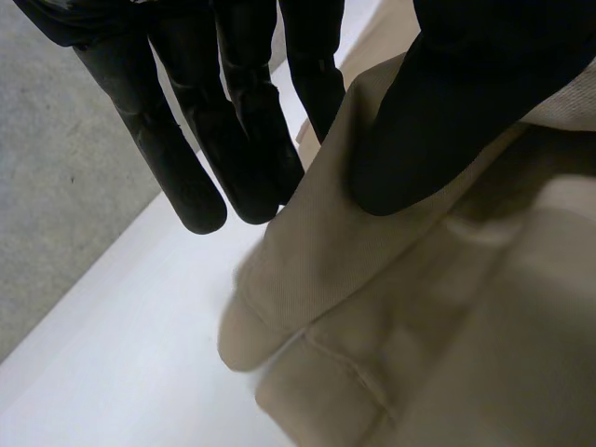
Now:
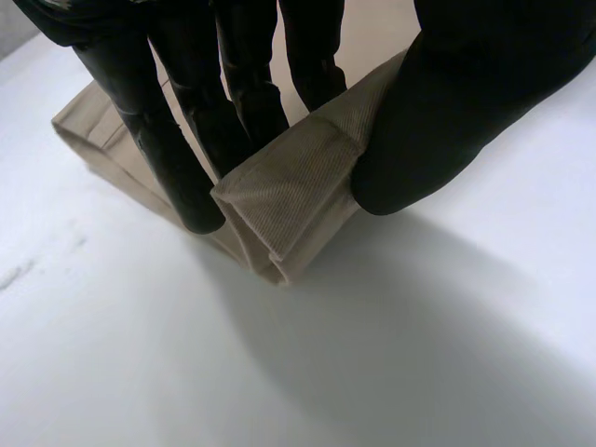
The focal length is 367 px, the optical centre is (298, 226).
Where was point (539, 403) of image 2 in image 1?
out of view
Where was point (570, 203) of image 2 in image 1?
out of view
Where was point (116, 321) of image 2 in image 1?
out of view
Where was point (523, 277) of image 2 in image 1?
out of view
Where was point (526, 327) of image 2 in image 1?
out of view
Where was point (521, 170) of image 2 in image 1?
out of view
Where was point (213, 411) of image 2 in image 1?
out of view
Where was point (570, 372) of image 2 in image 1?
out of view
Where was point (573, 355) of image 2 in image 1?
out of view
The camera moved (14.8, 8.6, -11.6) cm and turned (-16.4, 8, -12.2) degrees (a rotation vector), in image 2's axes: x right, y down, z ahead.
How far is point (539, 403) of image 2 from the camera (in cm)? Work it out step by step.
In image 1: out of view, so can't triangulate
Estimated depth: about 15.7 cm
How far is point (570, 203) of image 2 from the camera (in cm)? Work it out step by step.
In image 1: out of view, so can't triangulate
Estimated depth: about 19.8 cm
